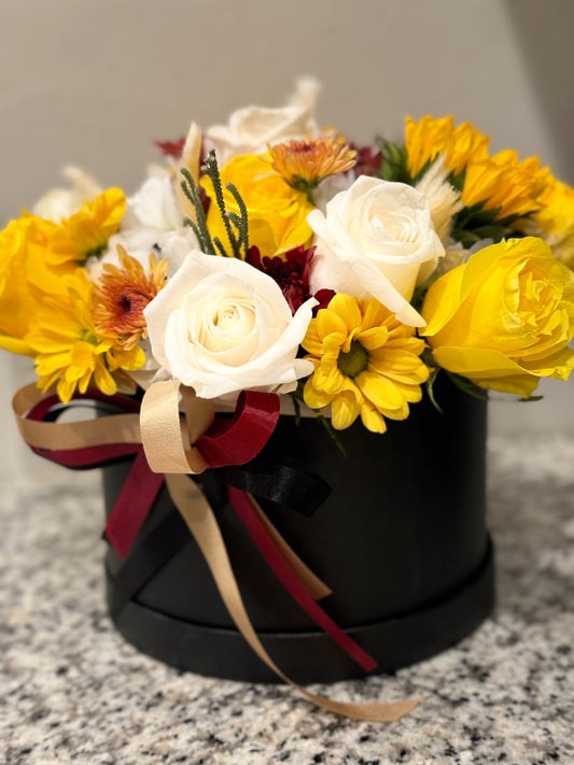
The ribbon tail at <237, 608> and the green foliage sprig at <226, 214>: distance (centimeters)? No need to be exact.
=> about 17 cm
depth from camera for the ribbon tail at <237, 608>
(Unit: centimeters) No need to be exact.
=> about 50 cm
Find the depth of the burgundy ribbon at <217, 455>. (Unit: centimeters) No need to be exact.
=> about 49 cm
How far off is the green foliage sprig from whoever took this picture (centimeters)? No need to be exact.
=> about 47 cm
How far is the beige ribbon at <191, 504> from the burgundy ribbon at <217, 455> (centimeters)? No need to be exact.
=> about 4 cm
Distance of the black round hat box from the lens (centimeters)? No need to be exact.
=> about 51 cm
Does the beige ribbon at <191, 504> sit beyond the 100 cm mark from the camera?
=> no
